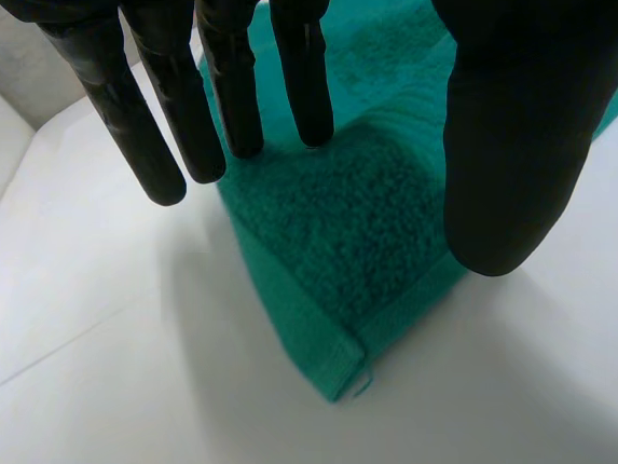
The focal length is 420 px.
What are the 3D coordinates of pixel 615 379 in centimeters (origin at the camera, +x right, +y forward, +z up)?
(6.9, 9.5, -3.3)

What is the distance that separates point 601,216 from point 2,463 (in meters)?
0.210

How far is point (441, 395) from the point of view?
0.341ft

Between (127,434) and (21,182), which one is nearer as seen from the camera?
(127,434)

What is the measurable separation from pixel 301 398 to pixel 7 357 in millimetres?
153

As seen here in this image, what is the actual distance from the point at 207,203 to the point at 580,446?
169 mm

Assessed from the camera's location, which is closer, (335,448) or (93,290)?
(335,448)

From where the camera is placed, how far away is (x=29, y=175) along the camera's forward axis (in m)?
0.424

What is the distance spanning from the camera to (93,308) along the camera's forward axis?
0.188 meters

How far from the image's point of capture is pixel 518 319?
0.367ft

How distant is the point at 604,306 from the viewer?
10.6 centimetres

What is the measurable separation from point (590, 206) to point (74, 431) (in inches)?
7.11

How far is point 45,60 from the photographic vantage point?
1.881 feet

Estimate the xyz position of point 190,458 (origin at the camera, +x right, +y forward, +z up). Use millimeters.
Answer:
(-33, 117, -64)

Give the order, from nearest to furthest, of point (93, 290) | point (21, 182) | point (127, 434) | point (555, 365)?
1. point (555, 365)
2. point (127, 434)
3. point (93, 290)
4. point (21, 182)

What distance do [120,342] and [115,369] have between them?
12mm

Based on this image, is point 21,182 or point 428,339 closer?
point 428,339

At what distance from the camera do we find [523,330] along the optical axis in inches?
4.31

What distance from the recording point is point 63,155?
1.374 feet

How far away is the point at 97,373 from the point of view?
0.155m

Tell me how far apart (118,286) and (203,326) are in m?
0.064

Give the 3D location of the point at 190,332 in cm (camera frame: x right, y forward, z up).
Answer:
(-4.3, 15.1, -3.6)

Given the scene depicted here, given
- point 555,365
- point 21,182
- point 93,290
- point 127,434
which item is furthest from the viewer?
point 21,182
